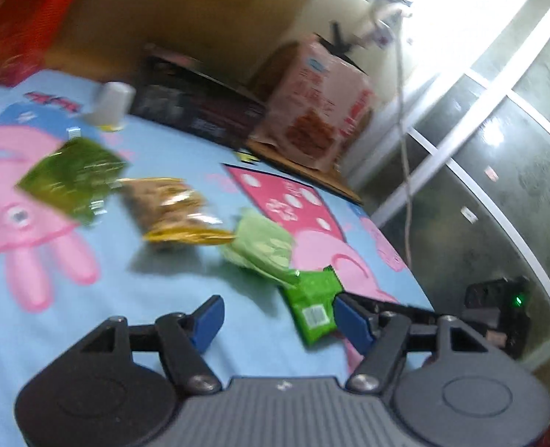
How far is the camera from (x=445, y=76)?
0.593 meters

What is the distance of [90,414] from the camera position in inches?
1.54

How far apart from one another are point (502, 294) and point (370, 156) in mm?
628

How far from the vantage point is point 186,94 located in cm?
31.7

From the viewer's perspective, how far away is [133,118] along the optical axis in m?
0.294

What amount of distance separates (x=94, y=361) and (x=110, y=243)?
11.7 cm

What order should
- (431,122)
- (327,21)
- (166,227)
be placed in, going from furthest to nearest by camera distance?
1. (431,122)
2. (327,21)
3. (166,227)

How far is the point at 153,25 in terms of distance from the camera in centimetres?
31.3

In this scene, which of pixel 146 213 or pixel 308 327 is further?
pixel 308 327

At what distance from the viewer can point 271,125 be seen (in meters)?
0.496

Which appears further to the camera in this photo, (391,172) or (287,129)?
(391,172)

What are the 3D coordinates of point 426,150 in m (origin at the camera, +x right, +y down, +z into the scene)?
(0.400, -0.199, 0.633)

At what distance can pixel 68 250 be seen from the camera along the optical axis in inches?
5.13

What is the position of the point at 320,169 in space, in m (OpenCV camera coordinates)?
(0.100, -0.120, 0.597)

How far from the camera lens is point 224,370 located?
145 millimetres

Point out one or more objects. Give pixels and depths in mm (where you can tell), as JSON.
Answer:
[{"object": "pale green pack", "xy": [261, 247]}, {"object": "dark green foil pack", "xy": [74, 178], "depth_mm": 161}, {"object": "gold pack", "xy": [177, 212], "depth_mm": 186}, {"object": "blue cartoon-print cover", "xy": [92, 315], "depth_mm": 116}, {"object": "dark box", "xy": [200, 108], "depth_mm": 341}, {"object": "white cup", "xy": [109, 104], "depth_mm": 231}]

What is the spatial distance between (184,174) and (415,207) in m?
0.572

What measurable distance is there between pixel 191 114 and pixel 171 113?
2.9 cm
